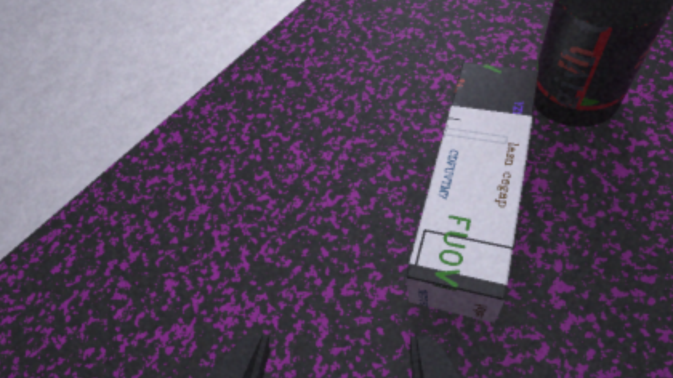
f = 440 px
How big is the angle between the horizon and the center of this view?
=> 56°
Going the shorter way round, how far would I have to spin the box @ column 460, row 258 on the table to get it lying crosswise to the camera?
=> 71°
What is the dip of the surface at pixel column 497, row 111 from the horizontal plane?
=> 0°
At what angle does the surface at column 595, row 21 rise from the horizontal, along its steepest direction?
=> 89°
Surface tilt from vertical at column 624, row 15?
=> 0°
